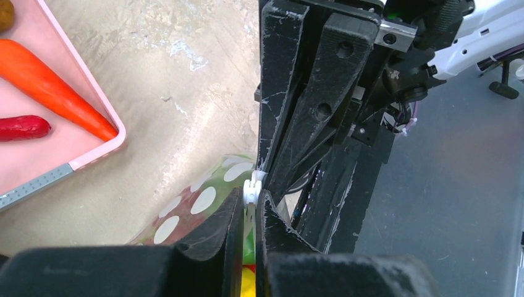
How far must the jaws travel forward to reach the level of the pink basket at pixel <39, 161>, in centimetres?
13.1 centimetres
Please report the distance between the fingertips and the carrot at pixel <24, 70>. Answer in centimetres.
34.4 centimetres
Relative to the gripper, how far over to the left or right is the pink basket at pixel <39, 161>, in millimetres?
280 millimetres left
